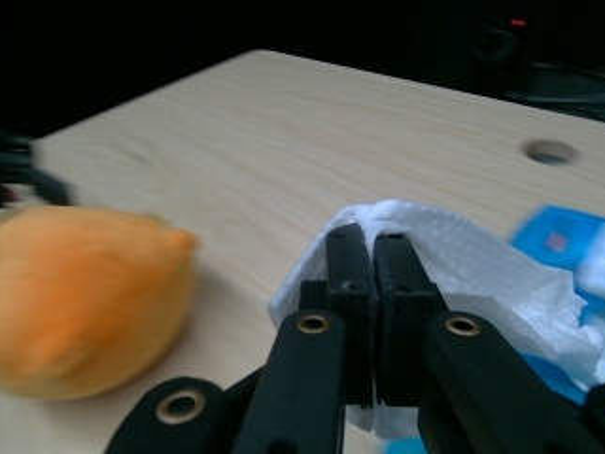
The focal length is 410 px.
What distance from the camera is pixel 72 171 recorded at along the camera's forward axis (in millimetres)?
481

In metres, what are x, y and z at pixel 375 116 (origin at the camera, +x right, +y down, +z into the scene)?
(0.086, -0.130, 0.479)

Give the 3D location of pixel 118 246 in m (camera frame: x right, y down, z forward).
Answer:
(-0.101, 0.011, 0.231)

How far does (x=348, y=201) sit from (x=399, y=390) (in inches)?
11.58

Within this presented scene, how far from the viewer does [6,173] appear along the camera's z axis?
0.286 m

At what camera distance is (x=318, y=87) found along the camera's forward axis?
567 mm

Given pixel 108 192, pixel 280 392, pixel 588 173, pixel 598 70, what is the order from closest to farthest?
pixel 280 392
pixel 588 173
pixel 108 192
pixel 598 70

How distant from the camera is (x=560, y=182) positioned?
340 millimetres

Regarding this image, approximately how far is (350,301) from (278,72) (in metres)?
0.617

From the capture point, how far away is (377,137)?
443mm

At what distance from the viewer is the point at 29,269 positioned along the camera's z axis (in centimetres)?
21.3

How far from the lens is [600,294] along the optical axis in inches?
9.16

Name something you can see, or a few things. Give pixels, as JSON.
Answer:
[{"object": "wipe", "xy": [490, 275]}]

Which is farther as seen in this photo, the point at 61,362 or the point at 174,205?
the point at 174,205

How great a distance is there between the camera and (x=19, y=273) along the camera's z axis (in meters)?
0.212

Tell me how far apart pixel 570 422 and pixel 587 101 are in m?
2.238

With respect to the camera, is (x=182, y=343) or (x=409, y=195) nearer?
(x=182, y=343)

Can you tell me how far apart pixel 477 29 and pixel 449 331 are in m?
1.919
